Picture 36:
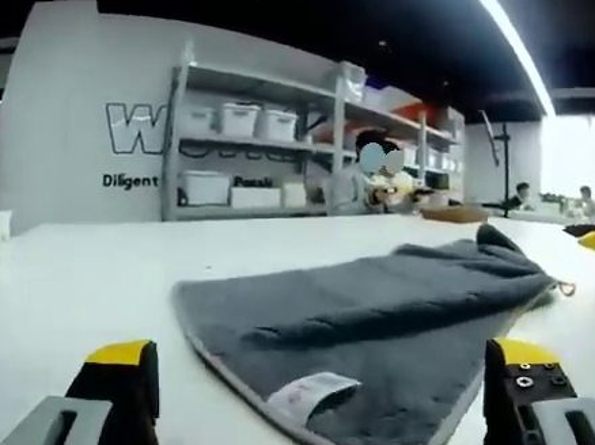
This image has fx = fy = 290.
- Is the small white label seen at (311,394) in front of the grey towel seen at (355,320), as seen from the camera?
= yes
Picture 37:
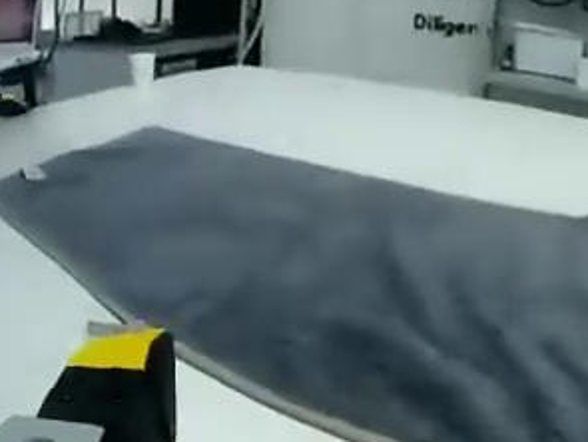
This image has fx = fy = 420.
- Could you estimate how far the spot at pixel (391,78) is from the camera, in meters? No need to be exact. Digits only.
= 2.8
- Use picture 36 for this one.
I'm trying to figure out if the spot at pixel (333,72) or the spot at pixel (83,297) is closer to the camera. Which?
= spot at pixel (83,297)
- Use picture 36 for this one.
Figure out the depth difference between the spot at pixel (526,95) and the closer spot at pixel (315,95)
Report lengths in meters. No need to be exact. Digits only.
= 1.0
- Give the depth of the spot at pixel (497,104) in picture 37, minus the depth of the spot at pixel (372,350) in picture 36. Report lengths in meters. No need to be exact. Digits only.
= 0.8
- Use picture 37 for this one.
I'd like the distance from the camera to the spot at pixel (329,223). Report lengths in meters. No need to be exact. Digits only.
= 0.4
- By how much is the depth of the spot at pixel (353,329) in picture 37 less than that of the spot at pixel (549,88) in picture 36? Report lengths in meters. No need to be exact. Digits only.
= 2.9
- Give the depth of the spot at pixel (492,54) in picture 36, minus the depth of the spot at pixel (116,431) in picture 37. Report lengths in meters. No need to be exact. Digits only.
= 2.7
